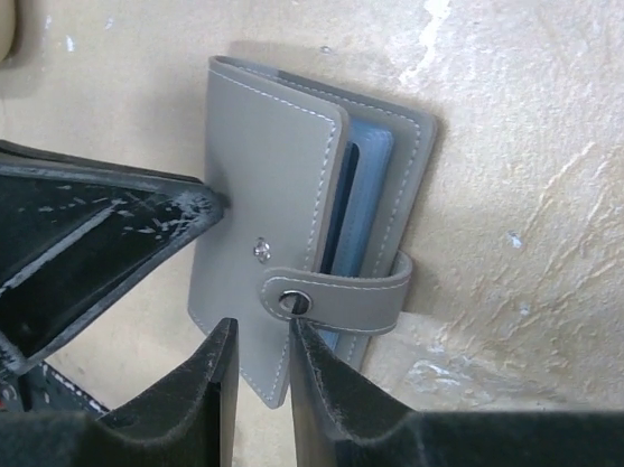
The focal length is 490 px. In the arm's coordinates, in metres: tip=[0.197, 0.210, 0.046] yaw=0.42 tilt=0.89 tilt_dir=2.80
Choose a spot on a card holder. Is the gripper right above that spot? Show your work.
Card holder: pixel (280, 117)
Going straight down, the gripper lands at: (265, 325)
Gap right in the image ≈ -0.004 m
Gap up in the image ≈ 0.061 m
Image right, in the arm's axes = (cos(yaw), sin(yaw)) = (cos(0.42), sin(0.42)) = (0.913, 0.408)
Image up, in the arm's axes = (-sin(yaw), cos(yaw)) = (-0.408, 0.913)
Move = gap right · image right + gap up · image up = -0.004 · (0.913, 0.408) + 0.061 · (-0.408, 0.913) = (-0.029, 0.054) m
Target = tip + move = (0.197, 0.210) + (-0.029, 0.054) = (0.168, 0.264) m
Distance to move = √((-0.029)² + 0.054²) = 0.061 m
Lined up (within 0.02 m)? 0.061 ≥ 0.02, so no
